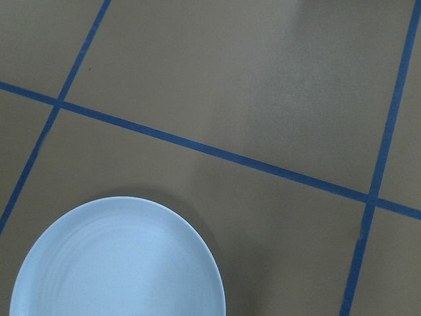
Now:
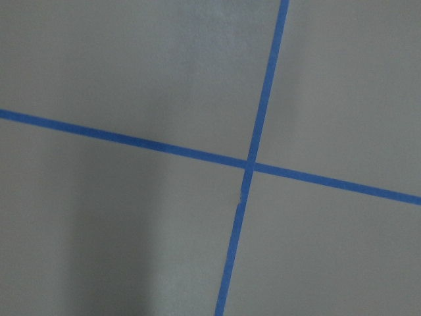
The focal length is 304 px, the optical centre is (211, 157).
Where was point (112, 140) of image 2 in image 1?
[234, 162]
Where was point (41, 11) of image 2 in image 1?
[188, 51]
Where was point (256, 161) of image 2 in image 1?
[379, 197]
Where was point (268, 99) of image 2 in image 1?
[391, 135]
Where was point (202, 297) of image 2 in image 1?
out of view
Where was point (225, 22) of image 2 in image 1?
[348, 64]
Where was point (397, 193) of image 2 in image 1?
out of view
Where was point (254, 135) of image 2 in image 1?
[376, 170]
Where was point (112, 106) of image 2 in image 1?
[238, 132]
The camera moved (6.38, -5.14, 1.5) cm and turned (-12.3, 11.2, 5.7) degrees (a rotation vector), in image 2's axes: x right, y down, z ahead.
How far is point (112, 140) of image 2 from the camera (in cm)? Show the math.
Match in image 1: (234, 162)
Lens distortion: small
Without the rotation = (234, 162) rotated by (12.3, -11.2, -5.7) degrees = (171, 96)
Disparity in x = 171 − 112 = 59 px
Pixels from centre = 171 − 211 = -40 px
Depth = (focal length × move right − pixels from centre × move ahead) ÷ disparity = (304 × 6.38 − (-40) × 1.5) ÷ 59 = (1939.52 − (-60)) ÷ 59 = 1999.52 ÷ 59 = 33.9 cm
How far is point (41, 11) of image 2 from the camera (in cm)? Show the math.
Match in image 1: (188, 51)
Lens distortion: small
Without the rotation = (188, 51) rotated by (12.3, -11.2, -5.7) degrees = (105, -29)
Disparity in x = 105 − 41 = 64 px
Pixels from centre = 105 − 211 = -106 px
Depth = (focal length × move right − pixels from centre × move ahead) ÷ disparity = (304 × 6.38 − (-106) × 1.5) ÷ 64 = (1939.52 − (-159)) ÷ 64 = 2098.52 ÷ 64 = 32.8 cm
